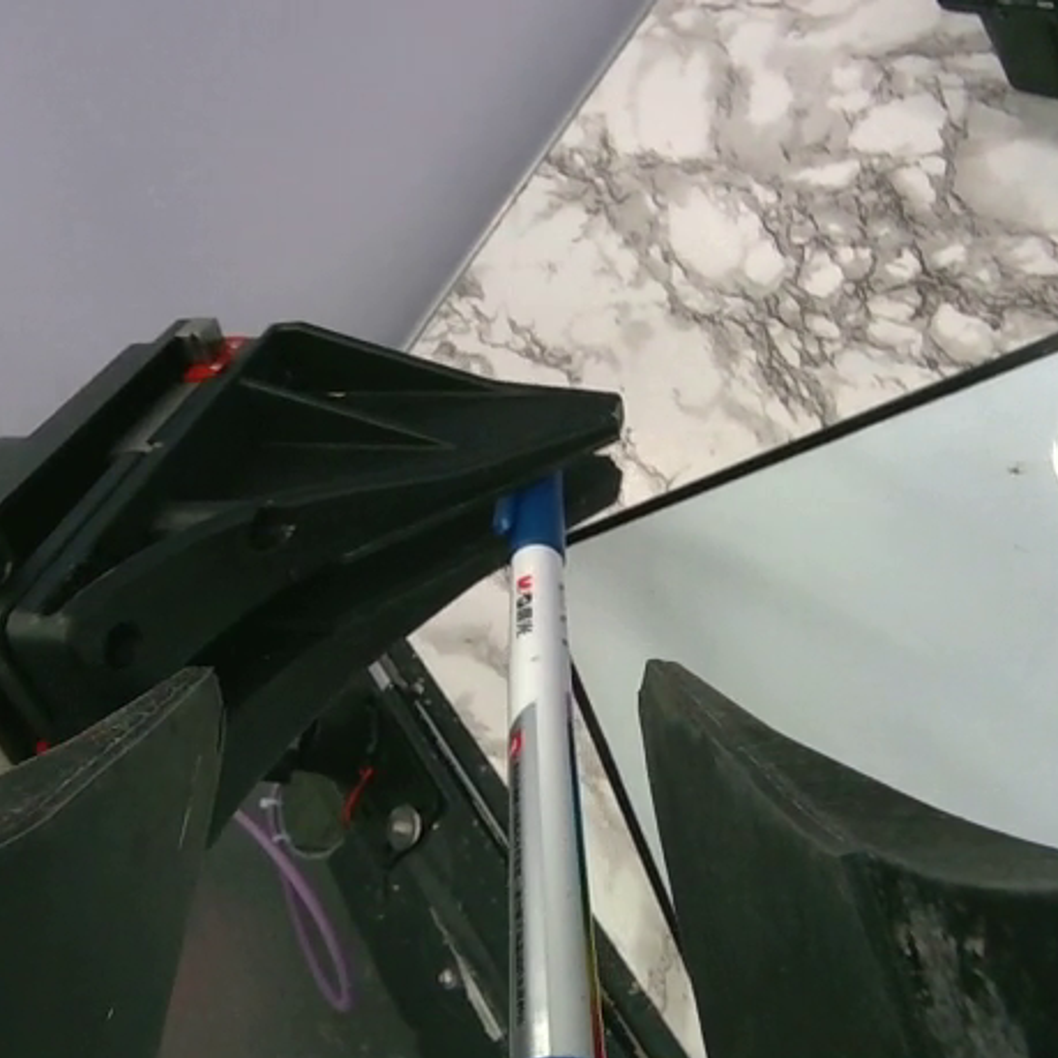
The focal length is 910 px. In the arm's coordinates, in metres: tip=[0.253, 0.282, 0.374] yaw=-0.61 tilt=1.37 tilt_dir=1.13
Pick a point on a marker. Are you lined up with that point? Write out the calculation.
Marker: at (556, 985)
Going straight down, the gripper lands at: (979, 854)
Gap right in the image ≈ 0.029 m (as if seen from straight overhead; perspective puts the point's pixel left of the landing spot)
Gap up in the image ≈ -0.047 m
Image right, in the arm's axes = (cos(yaw), sin(yaw)) = (cos(-0.61), sin(-0.61)) = (0.820, -0.573)
Image up, in the arm's axes = (-sin(yaw), cos(yaw)) = (0.573, 0.820)
Move = gap right × image right + gap up × image up = 0.029 × (0.820, -0.573) + (-0.047) × (0.573, 0.820) = (-0.003, -0.055) m
Goal = tip + move = (0.253, 0.282) + (-0.003, -0.055) = (0.250, 0.227) m
Distance to move = √((-0.003)² + (-0.055)²) = 0.055 m
Lined up (within 0.02 m)? 0.055 ≥ 0.02, so no
